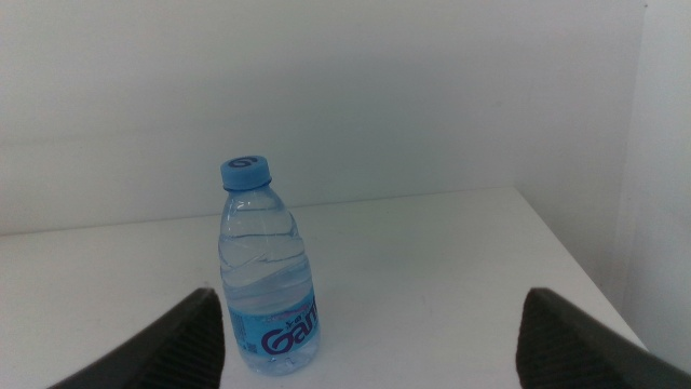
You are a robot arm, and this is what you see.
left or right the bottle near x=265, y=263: left
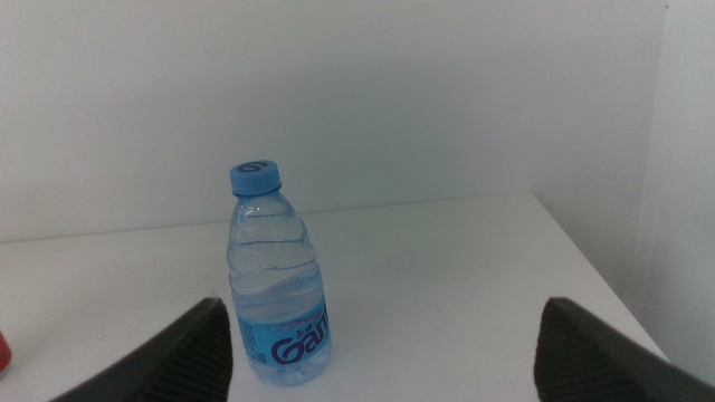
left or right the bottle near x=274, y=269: left
